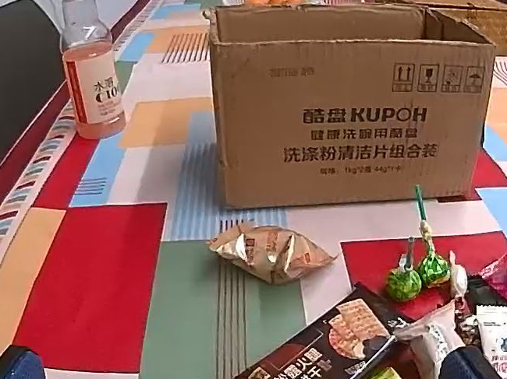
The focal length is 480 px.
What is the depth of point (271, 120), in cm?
36.5
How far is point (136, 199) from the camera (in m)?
0.448
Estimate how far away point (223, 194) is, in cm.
40.7
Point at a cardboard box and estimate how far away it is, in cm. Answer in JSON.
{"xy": [335, 104], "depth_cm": 35.8}
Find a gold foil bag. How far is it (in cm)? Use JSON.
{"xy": [279, 255], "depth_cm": 33.1}
